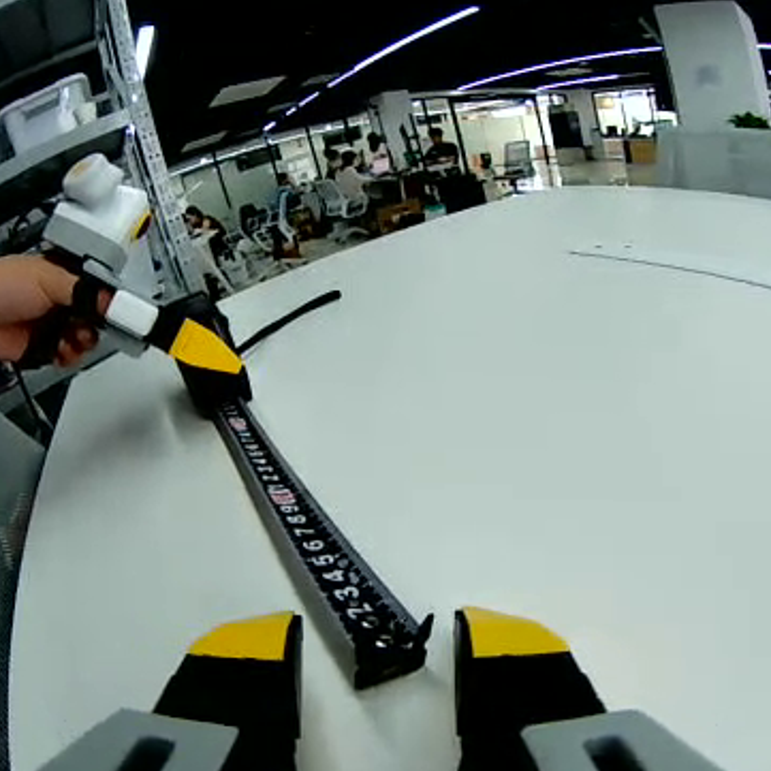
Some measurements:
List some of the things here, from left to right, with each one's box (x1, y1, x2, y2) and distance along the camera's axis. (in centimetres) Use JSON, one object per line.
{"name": "office chair", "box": [239, 203, 273, 252], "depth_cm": 529.4}
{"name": "office chair", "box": [314, 179, 369, 241], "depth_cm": 512.1}
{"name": "office chair", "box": [495, 141, 534, 192], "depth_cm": 503.6}

